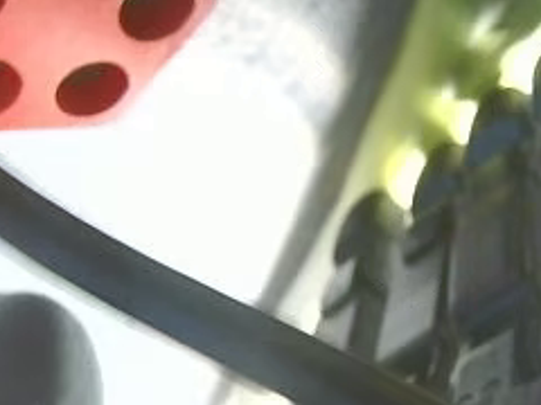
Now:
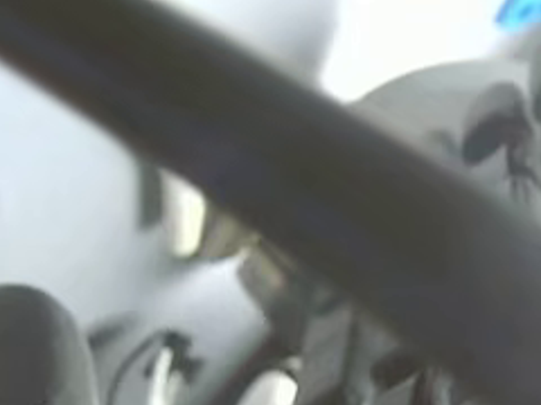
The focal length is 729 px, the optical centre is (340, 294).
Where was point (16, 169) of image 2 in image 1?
out of view
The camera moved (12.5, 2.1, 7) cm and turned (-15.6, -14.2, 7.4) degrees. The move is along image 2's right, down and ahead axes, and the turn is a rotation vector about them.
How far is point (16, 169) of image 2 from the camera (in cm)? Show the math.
Same point in image 1: out of view, so can't triangulate
Estimated depth ≈ 28.8 cm
